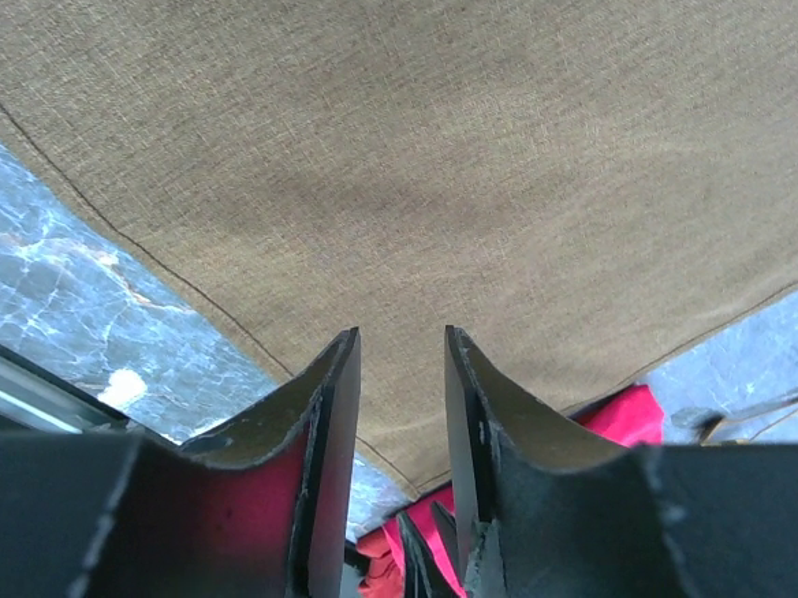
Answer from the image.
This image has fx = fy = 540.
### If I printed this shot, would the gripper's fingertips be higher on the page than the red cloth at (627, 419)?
yes

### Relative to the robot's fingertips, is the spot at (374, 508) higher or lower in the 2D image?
lower

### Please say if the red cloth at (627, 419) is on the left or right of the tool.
right

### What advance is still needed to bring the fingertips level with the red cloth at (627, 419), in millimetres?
102

